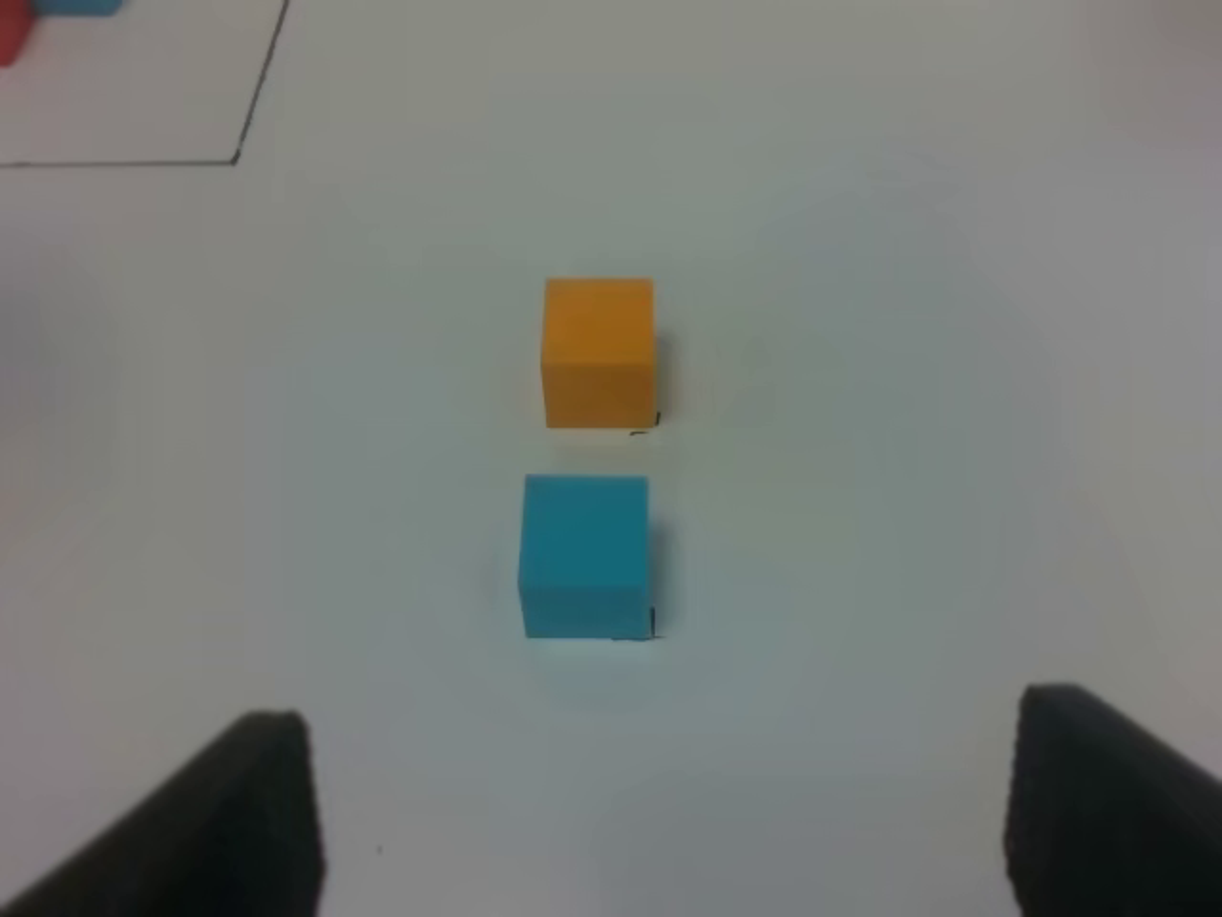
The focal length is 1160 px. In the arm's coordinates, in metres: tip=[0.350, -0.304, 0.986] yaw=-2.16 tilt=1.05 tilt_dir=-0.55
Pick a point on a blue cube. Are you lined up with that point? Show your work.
Blue cube: at (583, 553)
Where the gripper would land if it went straight down: below the image
Gap right in the image ≈ -0.018 m
Gap up in the image ≈ 0.151 m
Image right, in the arm's axes = (cos(yaw), sin(yaw)) = (cos(-2.16), sin(-2.16)) = (-0.556, -0.831)
Image up, in the arm's axes = (-sin(yaw), cos(yaw)) = (0.831, -0.556)
Move = gap right * image right + gap up * image up = -0.018 * (-0.556, -0.831) + 0.151 * (0.831, -0.556) = (0.135, -0.069) m
Goal = tip + move = (0.350, -0.304) + (0.135, -0.069) = (0.485, -0.373) m
Distance to move = sqrt(0.135^2 + (-0.069)^2) = 0.152 m
Lined up (within 0.02 m)? 0.152 >= 0.02, so no
